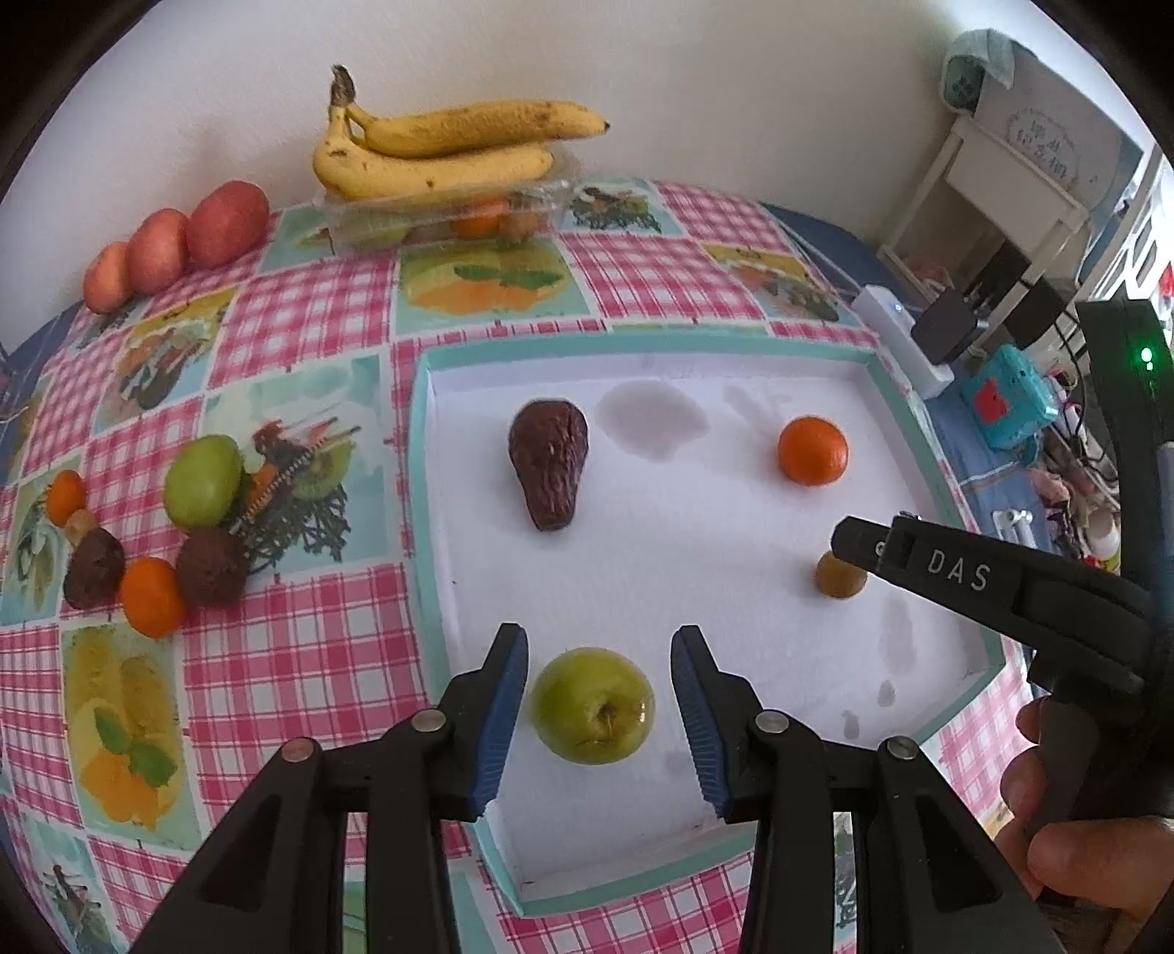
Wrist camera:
Q1. With only the camera's flash as light, would the wrinkled dark avocado at (548, 432) receive more flash light than the green apple at (593, 707)?
[a] no
[b] yes
A1. a

Q2. With fake shallow focus locked on the nearest part of the scene, which of the wrinkled dark avocado at (548, 432) or the green apple at (593, 707) would look softer?
[a] the wrinkled dark avocado
[b] the green apple
A2. a

Q3. In pixel coordinates where y counts downward from the top row, which of the green apple at (593, 707) or the wrinkled dark avocado at (548, 432) has the smaller y value?
[a] the green apple
[b] the wrinkled dark avocado
A3. b

